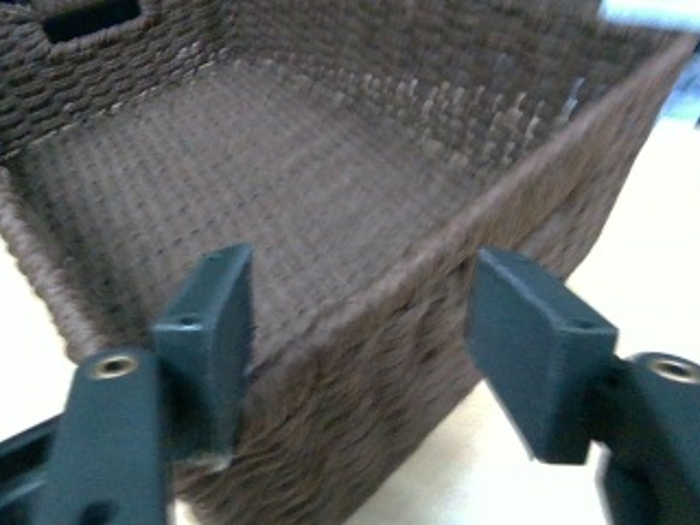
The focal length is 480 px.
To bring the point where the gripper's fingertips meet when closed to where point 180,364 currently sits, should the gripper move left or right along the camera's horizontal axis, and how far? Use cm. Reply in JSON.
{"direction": "left", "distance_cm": 2.5}

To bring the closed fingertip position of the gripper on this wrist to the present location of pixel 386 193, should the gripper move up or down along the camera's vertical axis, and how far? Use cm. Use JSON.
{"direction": "up", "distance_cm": 5.2}

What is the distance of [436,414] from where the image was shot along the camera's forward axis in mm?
197

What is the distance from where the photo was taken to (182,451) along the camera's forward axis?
0.235ft

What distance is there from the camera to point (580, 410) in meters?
0.077

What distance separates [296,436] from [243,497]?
0.074 ft

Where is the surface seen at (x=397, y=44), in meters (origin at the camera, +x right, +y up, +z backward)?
(0.032, 0.152, -0.333)

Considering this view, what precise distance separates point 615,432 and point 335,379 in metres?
0.062

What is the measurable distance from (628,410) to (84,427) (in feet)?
0.234

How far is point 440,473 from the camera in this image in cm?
19.7

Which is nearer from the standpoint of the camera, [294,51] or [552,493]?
[552,493]

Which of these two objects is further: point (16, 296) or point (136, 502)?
point (16, 296)

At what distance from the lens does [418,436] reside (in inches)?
7.75

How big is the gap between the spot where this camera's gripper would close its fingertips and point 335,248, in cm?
17.1

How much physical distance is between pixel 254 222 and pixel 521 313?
0.237 m

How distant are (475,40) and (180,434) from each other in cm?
28.8

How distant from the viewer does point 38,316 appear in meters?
0.257

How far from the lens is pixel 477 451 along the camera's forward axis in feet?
0.669

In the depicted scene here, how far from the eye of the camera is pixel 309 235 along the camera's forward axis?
0.291 meters

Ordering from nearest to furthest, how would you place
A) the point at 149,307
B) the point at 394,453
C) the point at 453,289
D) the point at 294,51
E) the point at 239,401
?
the point at 239,401
the point at 453,289
the point at 394,453
the point at 149,307
the point at 294,51

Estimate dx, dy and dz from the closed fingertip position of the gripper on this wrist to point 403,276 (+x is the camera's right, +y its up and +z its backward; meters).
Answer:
(0.013, 0.003, -0.005)

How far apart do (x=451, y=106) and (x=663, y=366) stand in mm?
279

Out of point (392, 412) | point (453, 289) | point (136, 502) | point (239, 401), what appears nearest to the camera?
point (136, 502)

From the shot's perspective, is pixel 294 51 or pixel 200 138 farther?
pixel 294 51

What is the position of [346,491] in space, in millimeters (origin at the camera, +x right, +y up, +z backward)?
(-1, -80, -167)

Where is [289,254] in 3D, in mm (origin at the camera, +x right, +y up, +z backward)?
(-36, 5, -280)

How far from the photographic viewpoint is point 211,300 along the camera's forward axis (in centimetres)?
7.5
